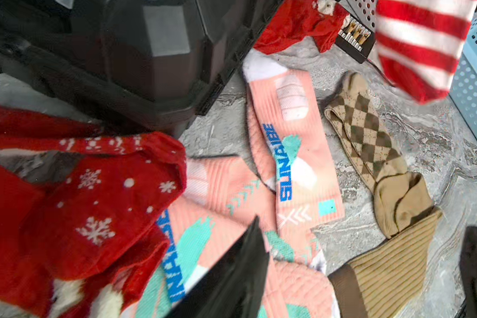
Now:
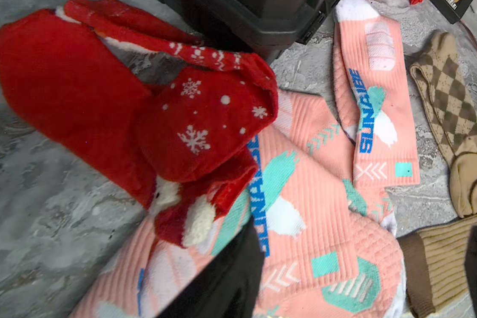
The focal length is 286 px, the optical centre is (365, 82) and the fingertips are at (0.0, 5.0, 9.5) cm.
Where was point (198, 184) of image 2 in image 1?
[102, 276]
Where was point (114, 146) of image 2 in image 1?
[0, 260]
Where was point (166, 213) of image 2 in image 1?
[66, 316]
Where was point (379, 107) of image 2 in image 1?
[295, 154]
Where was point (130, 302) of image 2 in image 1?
out of view
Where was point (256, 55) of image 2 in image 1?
[159, 133]
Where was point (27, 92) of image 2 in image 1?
out of view
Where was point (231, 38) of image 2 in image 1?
[130, 121]
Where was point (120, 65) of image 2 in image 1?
[3, 172]
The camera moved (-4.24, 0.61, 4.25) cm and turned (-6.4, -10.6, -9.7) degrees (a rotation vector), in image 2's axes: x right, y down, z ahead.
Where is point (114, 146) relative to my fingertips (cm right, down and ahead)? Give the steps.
Match in image 1: (0, 260)
Lens distortion: small
With the camera's turn undone = (0, 260) rotated by (6.4, 10.6, 9.7) degrees = (109, 147)
Parallax in x = 109 - 114 = -5 px, too small to triangulate
Estimated depth: about 21.2 cm
Right of the camera: about -18.6 cm
Down from the camera: about 4.5 cm
Offset = (right, down, depth) - fingertips = (-18.6, 4.5, 21.2) - (0.0, 5.0, 9.5) = (-18.6, -0.5, 11.7) cm
Is that point where the fingertips would close? no
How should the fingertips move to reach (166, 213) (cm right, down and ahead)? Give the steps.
Match in image 1: (66, 316)
Lens distortion: small
With the camera's turn undone = (66, 316) rotated by (6.4, 10.6, 9.7) degrees = (150, 200)
Parallax in x = 150 - 166 = -16 px
Pixels from centre = 150 - 365 = -215 px
Depth = (focal length * move right - pixels from centre * move ahead) / parallax = (286 * (-4.24) - (-215) * 4.25) / (-16) = (-1212.64 - (-913.75)) / (-16) = -298.89 / (-16) = 18.7 cm
Right of the camera: about -13.0 cm
Down from the camera: about 8.1 cm
Offset = (right, down, depth) - fingertips = (-13.0, 8.1, 18.7) - (0.0, 5.0, 9.5) = (-13.0, 3.1, 9.2) cm
Is that point where the fingertips would close? no
